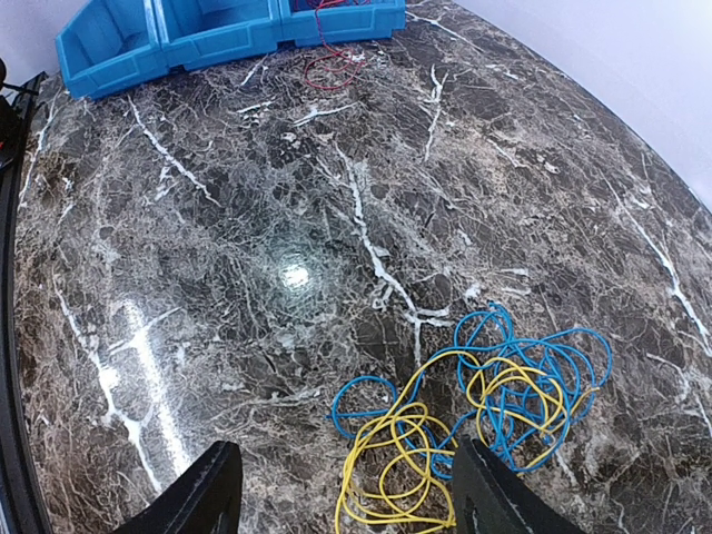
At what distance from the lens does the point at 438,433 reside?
0.22 m

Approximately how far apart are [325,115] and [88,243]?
268mm

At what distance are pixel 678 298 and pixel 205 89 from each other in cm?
55.2

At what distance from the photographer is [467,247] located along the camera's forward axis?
0.29 meters

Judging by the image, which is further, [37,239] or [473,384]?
[37,239]

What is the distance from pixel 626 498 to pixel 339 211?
1.038ft

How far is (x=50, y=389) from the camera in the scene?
0.24 m

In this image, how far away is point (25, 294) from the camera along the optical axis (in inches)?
11.19

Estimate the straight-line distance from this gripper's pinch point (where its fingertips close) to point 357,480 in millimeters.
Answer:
142

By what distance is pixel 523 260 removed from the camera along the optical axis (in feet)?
0.91

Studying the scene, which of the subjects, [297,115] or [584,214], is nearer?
[584,214]

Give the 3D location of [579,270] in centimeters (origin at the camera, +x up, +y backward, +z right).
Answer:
(-0.2, -27.1, 19.0)

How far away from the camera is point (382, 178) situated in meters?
0.32

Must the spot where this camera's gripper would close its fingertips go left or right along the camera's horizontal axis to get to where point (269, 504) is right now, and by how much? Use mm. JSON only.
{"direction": "left", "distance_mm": 48}

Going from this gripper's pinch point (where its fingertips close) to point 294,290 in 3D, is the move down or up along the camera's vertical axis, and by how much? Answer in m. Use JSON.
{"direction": "up", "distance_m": 0.035}

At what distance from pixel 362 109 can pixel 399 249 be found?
0.17 m

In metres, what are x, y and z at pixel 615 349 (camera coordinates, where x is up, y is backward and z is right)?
(-0.063, -0.238, 0.207)

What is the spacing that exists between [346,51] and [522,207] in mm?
296

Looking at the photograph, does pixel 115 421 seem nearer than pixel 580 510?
No

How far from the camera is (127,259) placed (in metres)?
0.30

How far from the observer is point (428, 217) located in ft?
0.99

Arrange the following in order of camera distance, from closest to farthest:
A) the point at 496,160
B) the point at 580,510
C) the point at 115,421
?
the point at 580,510 → the point at 115,421 → the point at 496,160

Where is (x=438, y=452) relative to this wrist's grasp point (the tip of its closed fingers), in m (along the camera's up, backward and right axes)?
(-0.057, -0.110, 0.055)

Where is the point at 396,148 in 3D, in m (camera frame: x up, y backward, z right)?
(0.110, -0.340, 0.047)

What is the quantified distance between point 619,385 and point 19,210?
0.63 metres

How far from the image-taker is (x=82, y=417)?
230 mm

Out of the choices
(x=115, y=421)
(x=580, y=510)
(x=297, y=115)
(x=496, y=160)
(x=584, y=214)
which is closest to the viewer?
(x=580, y=510)
